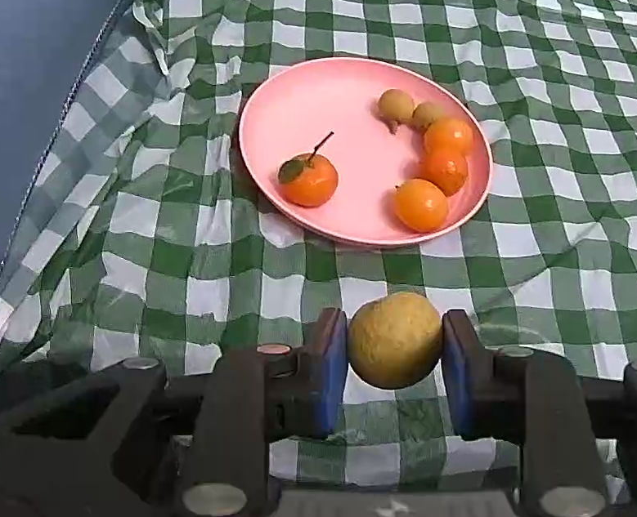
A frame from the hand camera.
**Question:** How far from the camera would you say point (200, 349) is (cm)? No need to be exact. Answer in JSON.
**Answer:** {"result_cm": 36}

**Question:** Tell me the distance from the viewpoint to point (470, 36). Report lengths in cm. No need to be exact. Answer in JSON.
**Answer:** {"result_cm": 59}

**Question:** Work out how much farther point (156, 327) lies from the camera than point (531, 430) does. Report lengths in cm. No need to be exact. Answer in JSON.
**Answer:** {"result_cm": 28}

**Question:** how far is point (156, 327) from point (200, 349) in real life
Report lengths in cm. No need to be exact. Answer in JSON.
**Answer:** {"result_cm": 3}

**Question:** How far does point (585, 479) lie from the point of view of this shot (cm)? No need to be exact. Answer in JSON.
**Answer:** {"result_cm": 6}

